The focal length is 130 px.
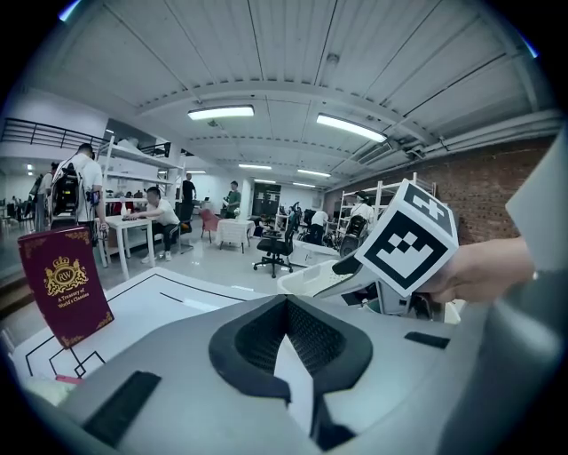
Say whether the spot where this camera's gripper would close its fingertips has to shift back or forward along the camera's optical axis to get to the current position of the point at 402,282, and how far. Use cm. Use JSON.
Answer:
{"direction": "back", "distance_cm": 2.0}

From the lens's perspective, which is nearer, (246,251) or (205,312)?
(205,312)

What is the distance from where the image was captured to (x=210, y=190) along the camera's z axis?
4732 mm

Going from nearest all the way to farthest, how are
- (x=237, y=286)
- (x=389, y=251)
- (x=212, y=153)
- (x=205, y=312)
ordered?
1. (x=389, y=251)
2. (x=205, y=312)
3. (x=237, y=286)
4. (x=212, y=153)

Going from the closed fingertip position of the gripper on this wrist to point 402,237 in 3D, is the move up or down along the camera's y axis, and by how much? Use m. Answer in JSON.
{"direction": "up", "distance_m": 0.048}

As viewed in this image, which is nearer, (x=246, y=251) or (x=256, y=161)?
(x=246, y=251)

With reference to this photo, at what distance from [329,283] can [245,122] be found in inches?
135.26

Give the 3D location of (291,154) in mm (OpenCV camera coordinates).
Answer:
(254, -2369, 3833)

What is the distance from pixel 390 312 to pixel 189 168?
6405 millimetres

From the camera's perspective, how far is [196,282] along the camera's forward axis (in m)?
0.405

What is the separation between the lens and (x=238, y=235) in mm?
2727

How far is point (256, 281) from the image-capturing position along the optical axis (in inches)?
74.52

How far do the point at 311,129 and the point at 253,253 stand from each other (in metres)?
3.051

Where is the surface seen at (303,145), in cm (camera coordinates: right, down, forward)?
(53.3, -230.4, 325.3)

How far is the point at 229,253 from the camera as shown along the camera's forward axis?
106.33 inches

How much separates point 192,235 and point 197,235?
163mm

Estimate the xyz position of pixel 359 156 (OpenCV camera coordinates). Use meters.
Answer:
(2.104, -2.025, 3.129)

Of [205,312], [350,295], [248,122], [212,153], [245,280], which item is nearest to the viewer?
[350,295]

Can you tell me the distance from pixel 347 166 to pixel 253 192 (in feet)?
11.462

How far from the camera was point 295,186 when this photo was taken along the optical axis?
4.767m

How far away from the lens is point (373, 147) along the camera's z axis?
8.141 ft

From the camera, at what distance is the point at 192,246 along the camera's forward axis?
2.610 m

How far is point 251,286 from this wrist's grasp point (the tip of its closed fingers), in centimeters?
184.2

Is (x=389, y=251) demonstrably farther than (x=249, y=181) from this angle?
No

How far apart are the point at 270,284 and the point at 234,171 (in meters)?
4.392

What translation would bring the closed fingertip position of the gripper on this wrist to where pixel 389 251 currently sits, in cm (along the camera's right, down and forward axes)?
(8.1, -3.5, -1.5)

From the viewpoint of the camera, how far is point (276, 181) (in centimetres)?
472.5
